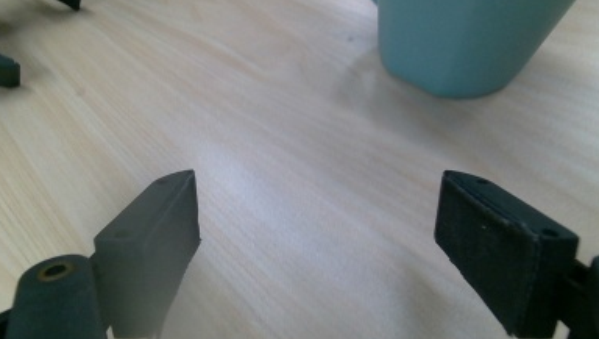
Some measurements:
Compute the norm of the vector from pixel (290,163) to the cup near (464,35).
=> 8.7 cm
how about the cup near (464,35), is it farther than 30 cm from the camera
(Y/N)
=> N
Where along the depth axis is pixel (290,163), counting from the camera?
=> 15.4 cm
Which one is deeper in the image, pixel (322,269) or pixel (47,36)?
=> Pixel (47,36)
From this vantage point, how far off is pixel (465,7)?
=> 12.5 cm
